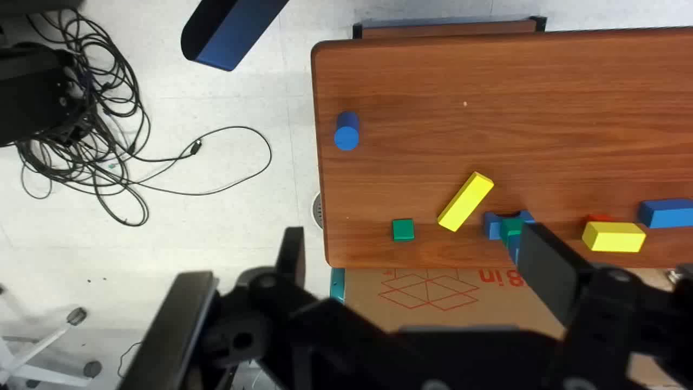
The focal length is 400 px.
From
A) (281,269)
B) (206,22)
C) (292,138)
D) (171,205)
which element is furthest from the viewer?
(171,205)

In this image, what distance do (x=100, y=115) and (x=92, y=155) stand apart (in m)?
0.167

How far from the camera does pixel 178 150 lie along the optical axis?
1.428m

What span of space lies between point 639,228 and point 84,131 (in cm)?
161.3

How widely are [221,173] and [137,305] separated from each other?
852mm

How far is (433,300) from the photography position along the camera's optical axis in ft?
1.953

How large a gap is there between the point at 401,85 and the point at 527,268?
0.380 metres

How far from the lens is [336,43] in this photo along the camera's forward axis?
485 mm

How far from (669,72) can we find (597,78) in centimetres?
8.1

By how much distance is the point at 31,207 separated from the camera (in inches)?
63.22

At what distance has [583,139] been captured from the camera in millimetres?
520

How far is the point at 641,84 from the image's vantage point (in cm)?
48.2

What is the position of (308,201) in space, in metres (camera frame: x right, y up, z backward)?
(-0.142, -0.024, -1.490)

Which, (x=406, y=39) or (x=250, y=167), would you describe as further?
(x=250, y=167)

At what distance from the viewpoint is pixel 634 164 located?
0.533 metres

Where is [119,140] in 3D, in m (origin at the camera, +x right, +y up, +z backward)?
(-0.813, 0.198, -1.428)

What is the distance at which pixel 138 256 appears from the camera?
66.31 inches

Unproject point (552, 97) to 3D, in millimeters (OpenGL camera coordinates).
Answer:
(257, 122, -496)

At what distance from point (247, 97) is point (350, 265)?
86.3cm

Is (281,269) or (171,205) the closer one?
(281,269)

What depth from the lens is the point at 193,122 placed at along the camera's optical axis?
4.500ft

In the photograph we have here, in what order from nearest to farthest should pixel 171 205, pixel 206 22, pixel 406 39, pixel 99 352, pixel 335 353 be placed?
1. pixel 335 353
2. pixel 206 22
3. pixel 406 39
4. pixel 171 205
5. pixel 99 352

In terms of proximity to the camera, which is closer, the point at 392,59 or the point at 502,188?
the point at 392,59
